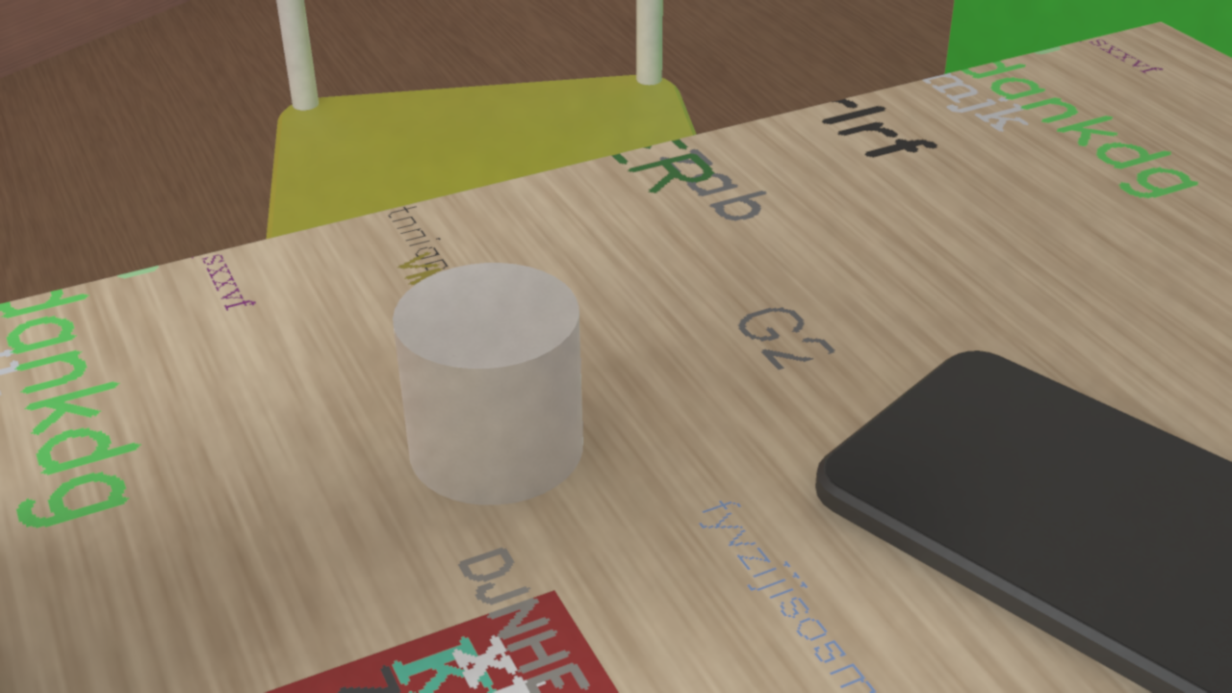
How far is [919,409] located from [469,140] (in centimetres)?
119.7

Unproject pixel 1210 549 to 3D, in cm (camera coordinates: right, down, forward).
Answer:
(13.5, 4.6, 33.0)

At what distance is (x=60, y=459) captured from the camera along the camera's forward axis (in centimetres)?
37.3

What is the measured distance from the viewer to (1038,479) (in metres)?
0.35

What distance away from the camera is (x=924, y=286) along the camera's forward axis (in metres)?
0.43

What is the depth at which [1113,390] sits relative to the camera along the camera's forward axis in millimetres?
391

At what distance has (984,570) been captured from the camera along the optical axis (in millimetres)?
326

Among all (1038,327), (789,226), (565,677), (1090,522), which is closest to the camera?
(565,677)

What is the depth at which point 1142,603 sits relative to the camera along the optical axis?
31.7 cm

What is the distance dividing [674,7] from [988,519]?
270.6 cm

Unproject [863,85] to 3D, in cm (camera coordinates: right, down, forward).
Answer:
(45.0, -47.5, 265.2)

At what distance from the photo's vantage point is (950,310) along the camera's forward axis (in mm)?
423

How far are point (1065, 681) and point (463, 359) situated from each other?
150 mm

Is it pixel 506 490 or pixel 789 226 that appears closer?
pixel 506 490

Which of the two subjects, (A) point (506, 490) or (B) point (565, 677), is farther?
(A) point (506, 490)

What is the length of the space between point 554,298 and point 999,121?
23.1 cm

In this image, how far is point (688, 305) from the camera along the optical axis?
16.77 inches

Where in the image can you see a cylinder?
(491, 381)
